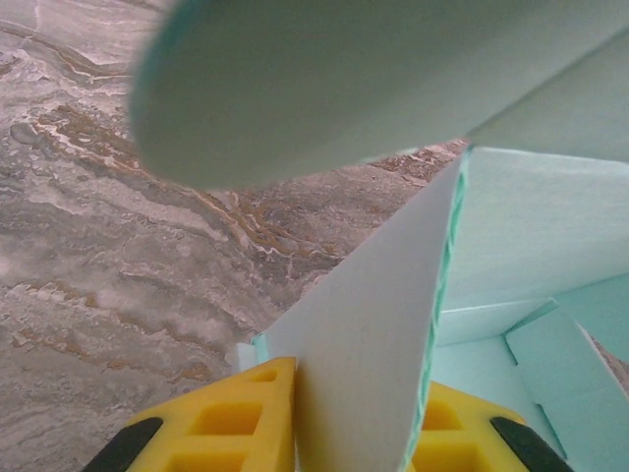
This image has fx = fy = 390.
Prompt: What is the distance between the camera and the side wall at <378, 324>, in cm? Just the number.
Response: 6.4

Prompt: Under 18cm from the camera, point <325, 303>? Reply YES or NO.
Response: YES

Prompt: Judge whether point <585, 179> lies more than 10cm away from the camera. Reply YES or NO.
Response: NO

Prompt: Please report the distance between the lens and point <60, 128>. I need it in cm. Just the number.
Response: 19.4

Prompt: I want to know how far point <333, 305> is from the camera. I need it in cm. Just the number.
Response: 7.9

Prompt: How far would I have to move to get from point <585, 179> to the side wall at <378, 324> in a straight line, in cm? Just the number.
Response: 4.9

